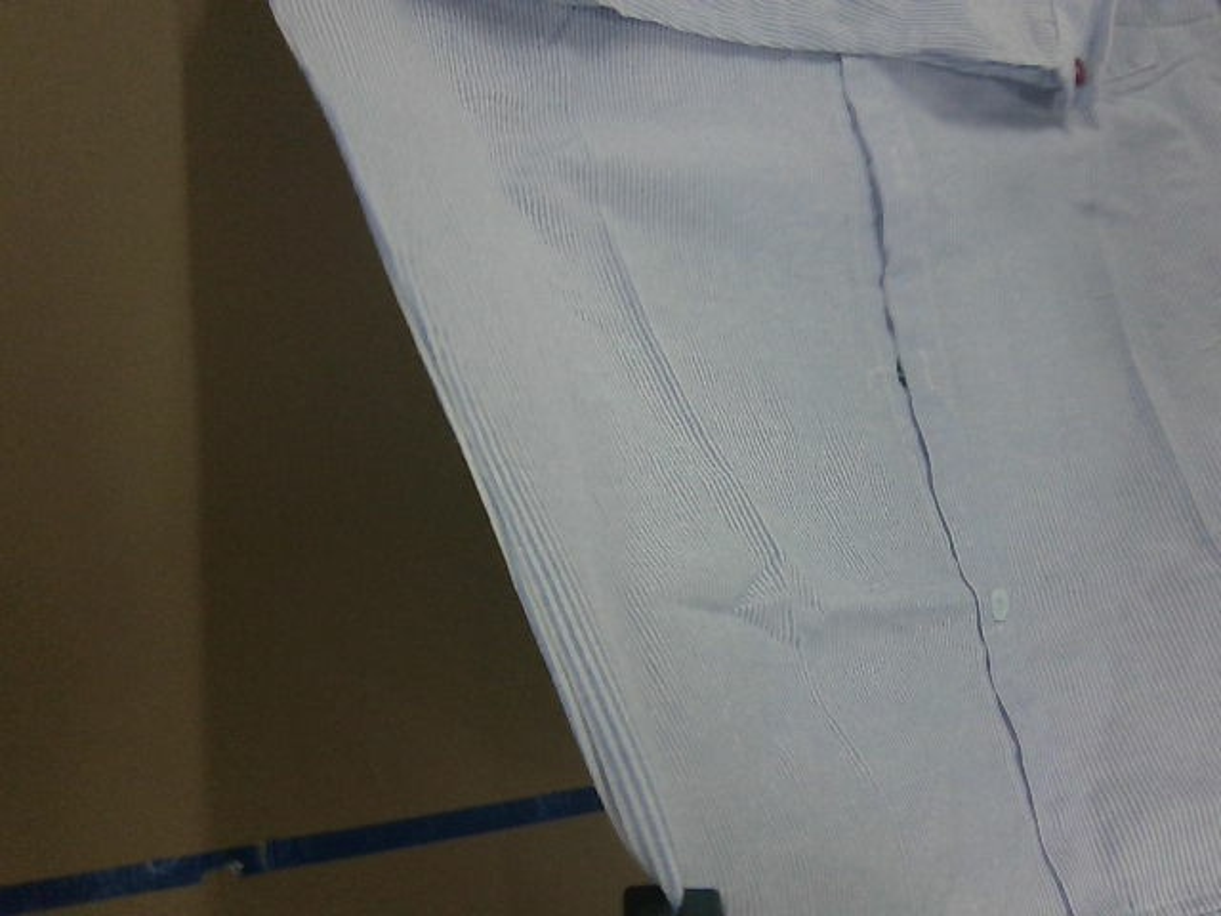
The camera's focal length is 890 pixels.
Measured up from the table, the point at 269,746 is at 0 cm.
